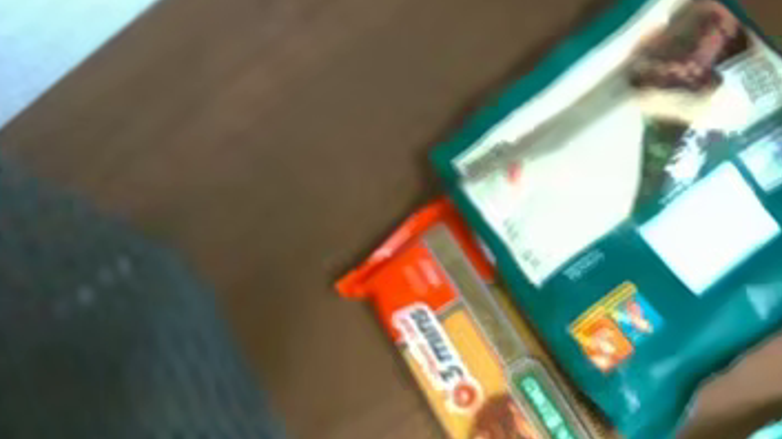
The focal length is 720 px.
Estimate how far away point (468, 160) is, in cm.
44.9
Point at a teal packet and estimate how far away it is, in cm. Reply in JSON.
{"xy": [667, 194], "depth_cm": 38.6}
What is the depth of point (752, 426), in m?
0.414
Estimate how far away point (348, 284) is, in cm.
46.7
